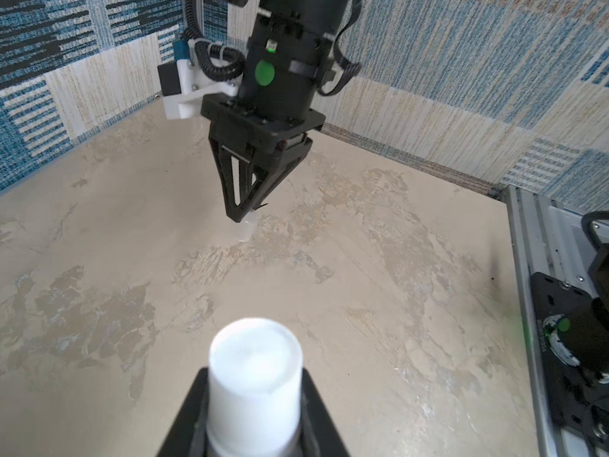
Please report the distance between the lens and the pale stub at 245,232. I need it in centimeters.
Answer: approx. 40.9 centimeters
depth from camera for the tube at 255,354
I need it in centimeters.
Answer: approx. 6.9 centimeters
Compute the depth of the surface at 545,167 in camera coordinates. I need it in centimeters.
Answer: approx. 60.4 centimeters
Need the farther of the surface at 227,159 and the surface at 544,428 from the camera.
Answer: the surface at 544,428
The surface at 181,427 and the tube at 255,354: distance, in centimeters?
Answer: approx. 2.5 centimeters
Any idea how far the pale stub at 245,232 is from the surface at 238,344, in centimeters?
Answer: approx. 34.6 centimeters
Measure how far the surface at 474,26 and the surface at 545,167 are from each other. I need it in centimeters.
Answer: approx. 27.2 centimeters
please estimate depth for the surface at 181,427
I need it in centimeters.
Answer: approx. 6.8 centimeters
